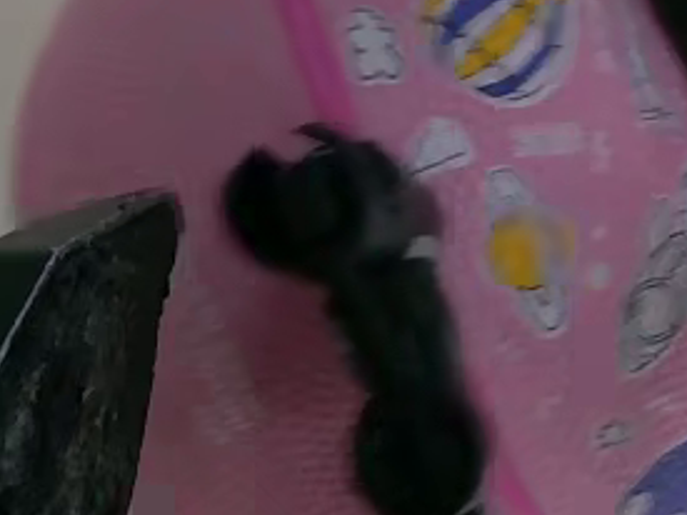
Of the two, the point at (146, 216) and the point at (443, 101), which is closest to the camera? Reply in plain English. Closer: the point at (146, 216)
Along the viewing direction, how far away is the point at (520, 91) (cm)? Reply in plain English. Roughly 12.5 cm from the viewpoint.
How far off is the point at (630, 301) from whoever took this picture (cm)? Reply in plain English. Its depth is about 12.6 cm.
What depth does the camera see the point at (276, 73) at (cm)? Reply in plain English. It's roughly 12.1 cm from the lens.
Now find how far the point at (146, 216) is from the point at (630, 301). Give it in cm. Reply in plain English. Approximately 6.5 cm.
